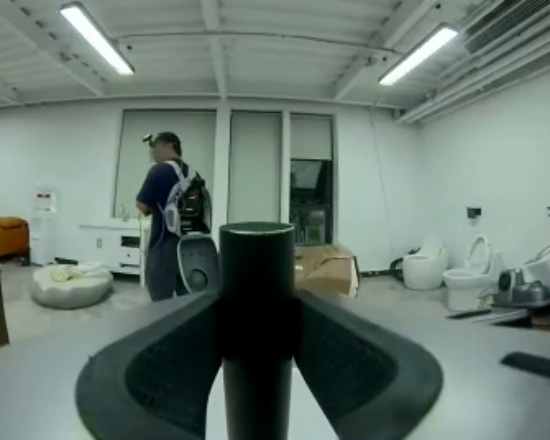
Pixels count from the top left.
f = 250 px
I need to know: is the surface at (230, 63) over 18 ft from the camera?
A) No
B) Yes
A)
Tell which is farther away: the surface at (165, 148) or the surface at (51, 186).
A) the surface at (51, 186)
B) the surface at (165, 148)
A)
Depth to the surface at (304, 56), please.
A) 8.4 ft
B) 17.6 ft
A)
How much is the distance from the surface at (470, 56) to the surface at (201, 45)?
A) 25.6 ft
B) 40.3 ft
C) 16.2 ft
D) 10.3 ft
D)
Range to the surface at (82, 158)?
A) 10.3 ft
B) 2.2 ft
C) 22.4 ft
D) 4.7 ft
A)
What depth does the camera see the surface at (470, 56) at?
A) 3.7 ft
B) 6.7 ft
B)
